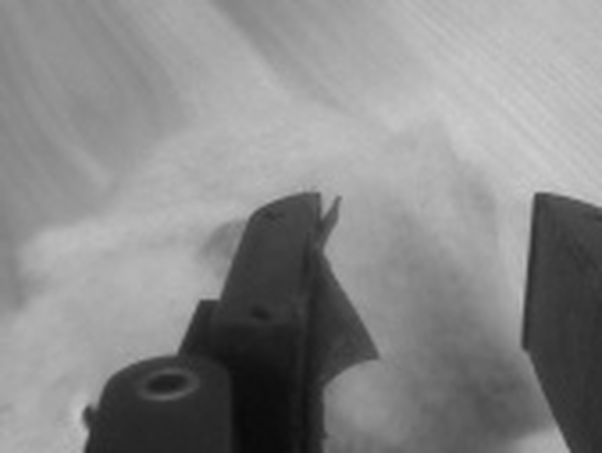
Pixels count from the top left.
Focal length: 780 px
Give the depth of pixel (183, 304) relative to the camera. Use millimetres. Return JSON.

{"result_mm": 114}

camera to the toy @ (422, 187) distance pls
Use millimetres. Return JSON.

{"result_mm": 115}

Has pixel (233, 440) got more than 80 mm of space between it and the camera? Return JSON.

{"result": false}

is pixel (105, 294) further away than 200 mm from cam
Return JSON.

{"result": false}

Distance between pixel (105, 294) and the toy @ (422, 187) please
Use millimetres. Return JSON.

{"result_mm": 52}

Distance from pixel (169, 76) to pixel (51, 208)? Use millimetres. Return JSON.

{"result_mm": 46}

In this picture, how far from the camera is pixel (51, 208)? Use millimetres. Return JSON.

{"result_mm": 197}

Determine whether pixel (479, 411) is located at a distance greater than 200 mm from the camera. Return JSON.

{"result": false}

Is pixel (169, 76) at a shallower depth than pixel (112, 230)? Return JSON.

{"result": false}

